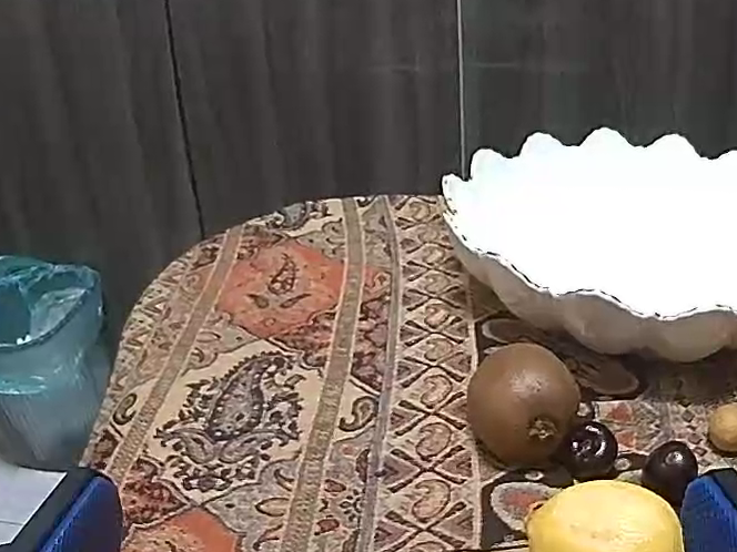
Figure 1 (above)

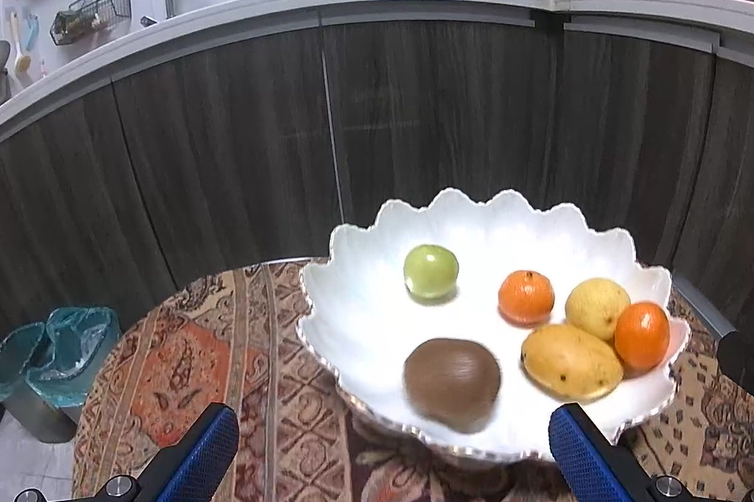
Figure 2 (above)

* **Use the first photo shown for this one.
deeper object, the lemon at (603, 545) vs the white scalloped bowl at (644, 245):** The white scalloped bowl
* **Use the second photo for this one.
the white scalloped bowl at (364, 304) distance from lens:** 0.314m
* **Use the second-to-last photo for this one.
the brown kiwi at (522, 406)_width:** 0.056m
